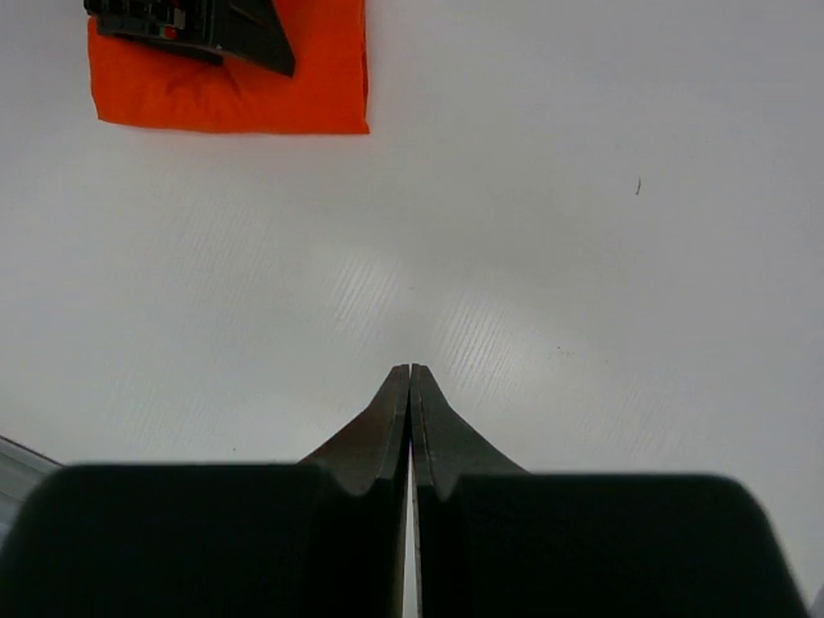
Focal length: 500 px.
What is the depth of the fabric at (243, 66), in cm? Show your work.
Physical size ≈ 20.3 cm
Edge pixels: (90, 66), (366, 66)
Size in the image = 366 − 90 = 276 px
Depth = focal length × physical size ÷ size in the image = 500 × 20.3 ÷ 276 = 36.8 cm
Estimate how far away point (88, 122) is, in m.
0.402
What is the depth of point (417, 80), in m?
0.417
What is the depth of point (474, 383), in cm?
41.6
